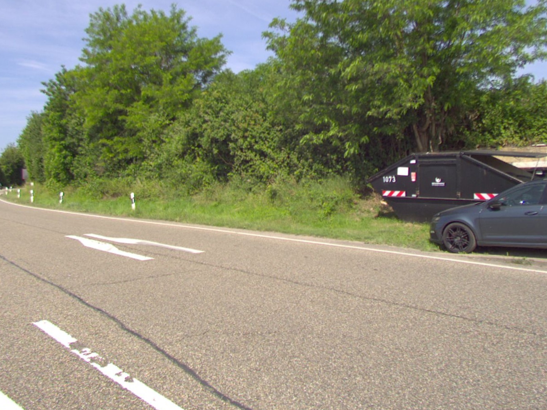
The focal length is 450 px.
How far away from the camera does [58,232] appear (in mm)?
14356

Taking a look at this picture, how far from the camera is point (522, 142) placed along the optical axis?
16.6 metres

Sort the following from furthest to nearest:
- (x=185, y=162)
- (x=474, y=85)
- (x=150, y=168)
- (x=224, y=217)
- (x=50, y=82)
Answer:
(x=50, y=82) → (x=150, y=168) → (x=185, y=162) → (x=224, y=217) → (x=474, y=85)

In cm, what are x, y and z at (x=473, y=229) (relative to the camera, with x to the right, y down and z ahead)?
(406, 47, 950)

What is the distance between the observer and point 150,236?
41.7 feet

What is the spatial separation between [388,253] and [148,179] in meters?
19.7

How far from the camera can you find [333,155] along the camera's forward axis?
17.6 metres

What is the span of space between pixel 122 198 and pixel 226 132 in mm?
9658

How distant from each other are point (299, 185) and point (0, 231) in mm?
10684

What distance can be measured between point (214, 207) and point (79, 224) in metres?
5.34

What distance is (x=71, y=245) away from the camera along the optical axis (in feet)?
37.3

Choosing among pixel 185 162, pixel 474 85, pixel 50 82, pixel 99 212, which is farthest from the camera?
pixel 50 82

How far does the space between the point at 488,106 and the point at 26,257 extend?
1565cm

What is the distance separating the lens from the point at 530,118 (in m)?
16.6

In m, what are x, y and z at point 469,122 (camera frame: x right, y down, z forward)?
(7.47, -3.10, 17.66)

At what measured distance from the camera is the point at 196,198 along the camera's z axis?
21998 mm

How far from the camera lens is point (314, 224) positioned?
47.9ft

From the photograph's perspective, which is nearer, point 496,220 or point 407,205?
point 496,220

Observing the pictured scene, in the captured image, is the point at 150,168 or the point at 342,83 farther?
the point at 150,168

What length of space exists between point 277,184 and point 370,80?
5.44m

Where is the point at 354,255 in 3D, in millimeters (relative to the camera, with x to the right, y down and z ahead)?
(1615, 996, 9341)

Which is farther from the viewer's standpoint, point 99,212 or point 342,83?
point 99,212

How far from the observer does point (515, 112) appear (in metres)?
16.7
